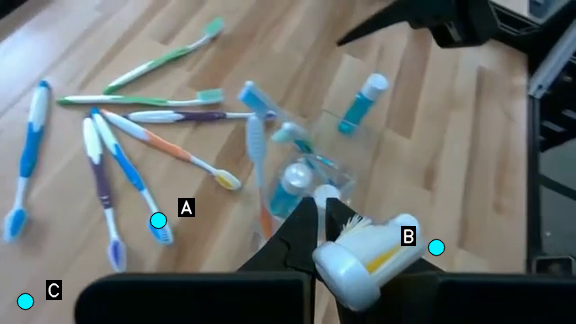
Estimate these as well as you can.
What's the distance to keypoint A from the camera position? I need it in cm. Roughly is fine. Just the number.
31

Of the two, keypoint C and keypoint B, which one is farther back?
keypoint B

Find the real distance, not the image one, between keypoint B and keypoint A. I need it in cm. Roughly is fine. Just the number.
35

